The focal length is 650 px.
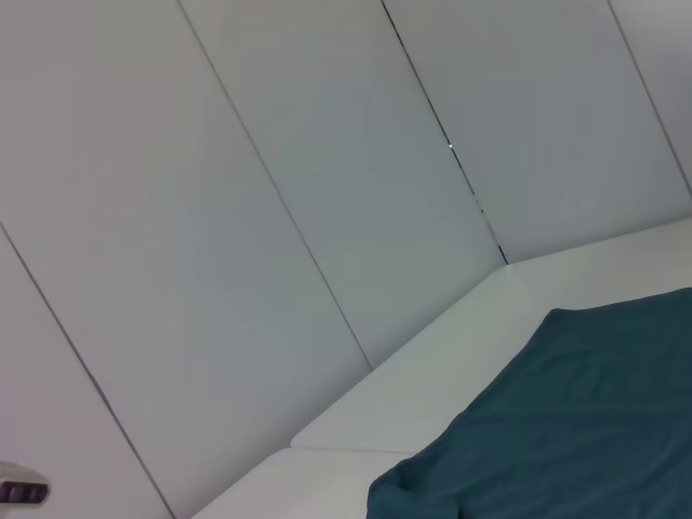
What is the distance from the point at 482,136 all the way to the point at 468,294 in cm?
29.2

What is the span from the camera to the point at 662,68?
36.90 inches

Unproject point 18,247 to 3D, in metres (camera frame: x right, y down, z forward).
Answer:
(-0.425, -0.020, 0.844)

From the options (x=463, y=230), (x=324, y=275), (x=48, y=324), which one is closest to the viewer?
(x=48, y=324)

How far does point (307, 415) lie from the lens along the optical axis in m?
1.034

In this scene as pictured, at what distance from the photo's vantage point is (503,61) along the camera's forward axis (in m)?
1.102

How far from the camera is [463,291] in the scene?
1245 mm

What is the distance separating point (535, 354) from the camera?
799 mm

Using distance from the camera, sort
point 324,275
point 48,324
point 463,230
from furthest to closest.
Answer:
1. point 463,230
2. point 324,275
3. point 48,324

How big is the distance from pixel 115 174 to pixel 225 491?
0.463 metres

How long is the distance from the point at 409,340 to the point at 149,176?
1.705 feet

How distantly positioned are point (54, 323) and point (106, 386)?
10.6cm

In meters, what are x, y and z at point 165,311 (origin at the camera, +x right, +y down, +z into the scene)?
(-0.265, 0.070, 0.935)

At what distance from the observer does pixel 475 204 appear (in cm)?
128.4

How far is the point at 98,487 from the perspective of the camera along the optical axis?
2.802ft

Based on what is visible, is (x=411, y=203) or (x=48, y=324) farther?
(x=411, y=203)

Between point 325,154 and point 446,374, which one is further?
point 325,154

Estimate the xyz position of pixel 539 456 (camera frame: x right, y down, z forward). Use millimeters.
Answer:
(166, 173, 586)

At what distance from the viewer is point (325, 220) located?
1.106 metres

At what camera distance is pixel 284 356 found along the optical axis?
1028mm

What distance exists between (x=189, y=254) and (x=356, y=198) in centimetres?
32.1

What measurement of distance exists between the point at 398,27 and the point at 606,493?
0.957 metres

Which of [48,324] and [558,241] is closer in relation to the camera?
[48,324]
